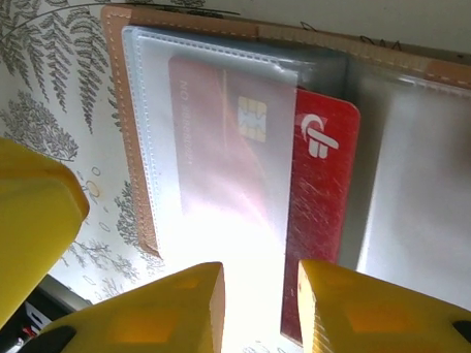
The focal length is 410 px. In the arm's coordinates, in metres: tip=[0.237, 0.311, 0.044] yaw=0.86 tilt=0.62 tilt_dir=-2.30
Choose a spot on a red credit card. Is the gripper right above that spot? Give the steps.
Red credit card: at (322, 188)
Where the gripper would land: (300, 237)
Gap right in the picture ~ 0.006 m
Gap up in the picture ~ 0.018 m
Picture right, in the arm's axes = (cos(yaw), sin(yaw)) = (cos(0.86), sin(0.86)) = (0.652, 0.758)
Picture up, in the arm's axes = (-sin(yaw), cos(yaw)) = (-0.758, 0.652)
Move = gap right * picture right + gap up * picture up = 0.006 * (0.652, 0.758) + 0.018 * (-0.758, 0.652) = (-0.010, 0.016) m
Goal = tip + move = (0.237, 0.311) + (-0.010, 0.016) = (0.227, 0.327) m
Length of the move = sqrt((-0.010)**2 + 0.016**2) = 0.019 m
Lined up (within 0.02 m)? 0.019 < 0.02, so yes
